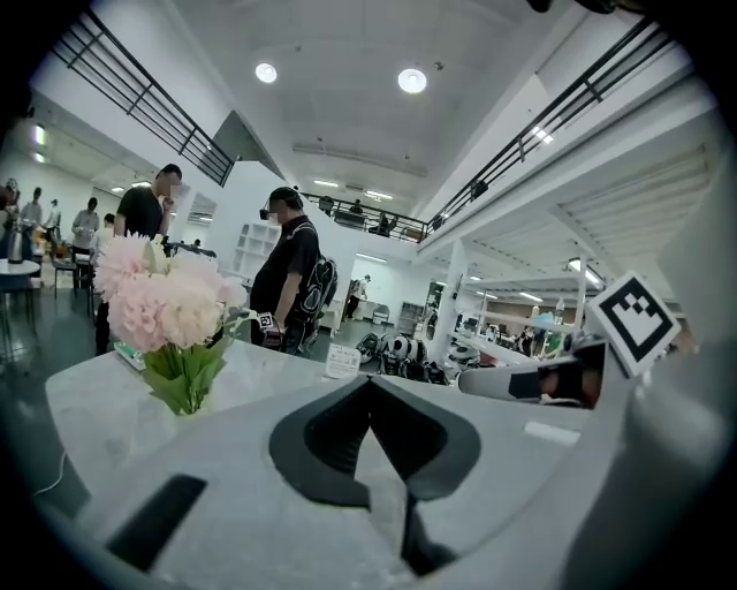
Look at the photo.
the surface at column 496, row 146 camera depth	2.78m.
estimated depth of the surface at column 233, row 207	3.32m.
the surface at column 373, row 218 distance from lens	5.59m.
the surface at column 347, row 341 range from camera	3.28m.
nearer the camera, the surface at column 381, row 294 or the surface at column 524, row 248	The surface at column 524, row 248.
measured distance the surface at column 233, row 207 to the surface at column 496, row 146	6.36m.
